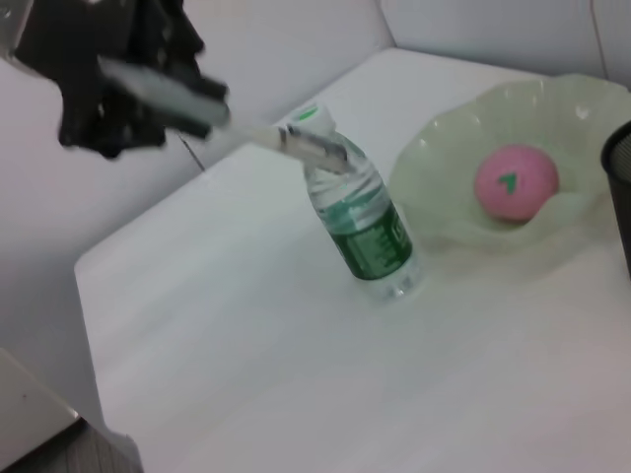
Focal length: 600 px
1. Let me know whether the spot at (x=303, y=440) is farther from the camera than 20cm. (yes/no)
yes
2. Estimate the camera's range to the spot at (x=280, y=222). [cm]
70.3cm or so.
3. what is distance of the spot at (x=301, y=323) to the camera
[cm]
It's about 54.9cm away.
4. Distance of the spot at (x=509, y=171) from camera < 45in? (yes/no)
yes
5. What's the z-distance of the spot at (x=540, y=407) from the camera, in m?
Close to 0.384m.
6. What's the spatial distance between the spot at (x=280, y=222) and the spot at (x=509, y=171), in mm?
It's about 295mm.
